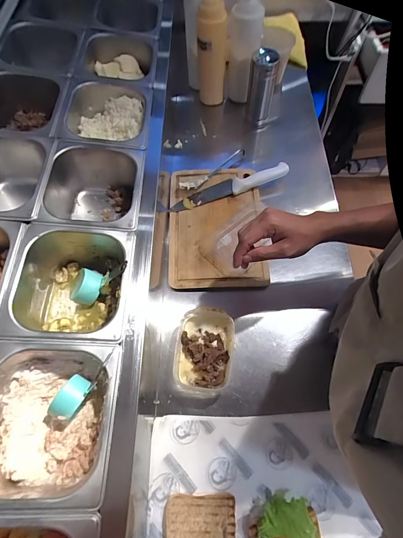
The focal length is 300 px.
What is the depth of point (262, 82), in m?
0.693
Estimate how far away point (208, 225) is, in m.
0.627
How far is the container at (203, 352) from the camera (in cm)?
51.9
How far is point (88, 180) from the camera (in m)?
0.483
